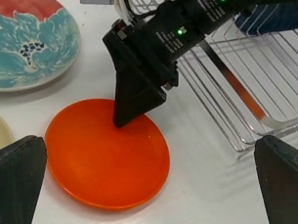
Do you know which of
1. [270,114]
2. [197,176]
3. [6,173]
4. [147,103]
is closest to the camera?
[6,173]

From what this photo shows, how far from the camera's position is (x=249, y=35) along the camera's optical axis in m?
0.736

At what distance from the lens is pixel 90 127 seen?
478mm

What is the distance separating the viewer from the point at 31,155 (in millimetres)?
139

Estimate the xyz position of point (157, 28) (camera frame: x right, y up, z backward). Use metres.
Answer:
(0.010, 0.092, -0.419)

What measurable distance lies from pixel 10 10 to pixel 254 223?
1.453 feet

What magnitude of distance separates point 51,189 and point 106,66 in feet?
0.691

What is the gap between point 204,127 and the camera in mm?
547

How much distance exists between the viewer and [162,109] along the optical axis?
544mm

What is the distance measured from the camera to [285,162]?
0.376 feet

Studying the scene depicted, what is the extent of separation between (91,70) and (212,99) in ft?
0.609

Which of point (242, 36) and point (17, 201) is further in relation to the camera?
point (242, 36)

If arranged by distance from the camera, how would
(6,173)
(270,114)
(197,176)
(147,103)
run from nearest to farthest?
(6,173) → (147,103) → (197,176) → (270,114)

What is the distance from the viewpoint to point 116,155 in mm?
468

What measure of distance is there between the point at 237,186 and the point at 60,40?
0.315m

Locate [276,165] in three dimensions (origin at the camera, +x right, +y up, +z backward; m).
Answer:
(0.042, -0.017, -0.123)

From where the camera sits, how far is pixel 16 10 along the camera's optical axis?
1.817 feet

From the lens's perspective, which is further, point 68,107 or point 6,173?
point 68,107

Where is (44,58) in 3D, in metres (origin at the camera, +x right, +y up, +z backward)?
(-0.139, 0.071, -0.513)

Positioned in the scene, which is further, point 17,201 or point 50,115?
point 50,115

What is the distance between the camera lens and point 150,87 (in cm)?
43.7

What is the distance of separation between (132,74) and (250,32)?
14.93 inches

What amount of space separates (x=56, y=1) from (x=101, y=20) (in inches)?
3.16
